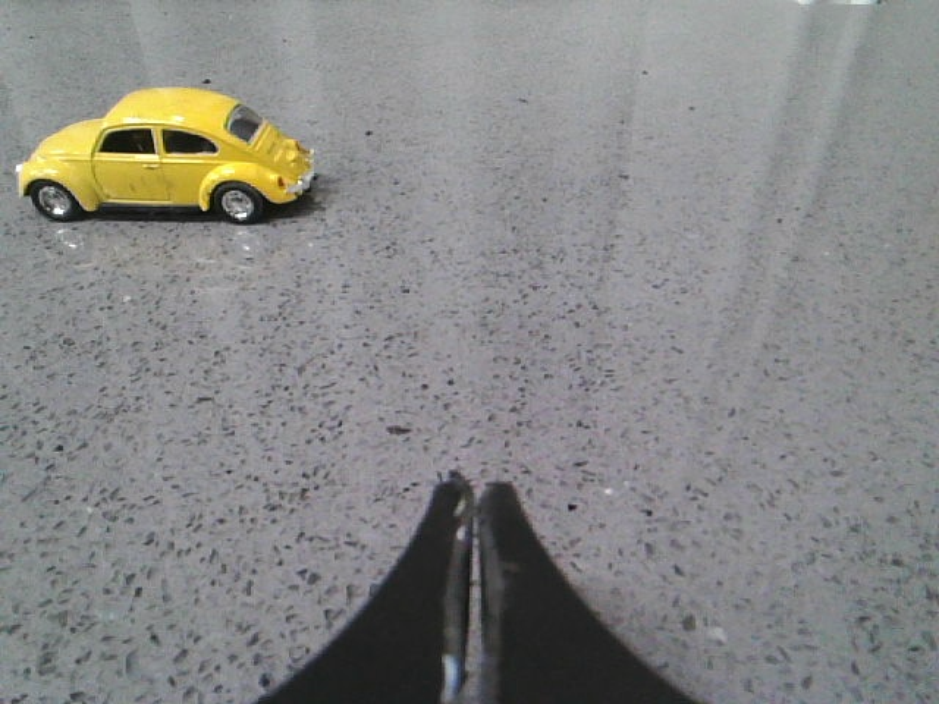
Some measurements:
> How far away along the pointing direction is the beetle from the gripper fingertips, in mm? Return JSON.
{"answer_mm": 180}
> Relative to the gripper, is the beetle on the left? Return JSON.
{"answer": true}
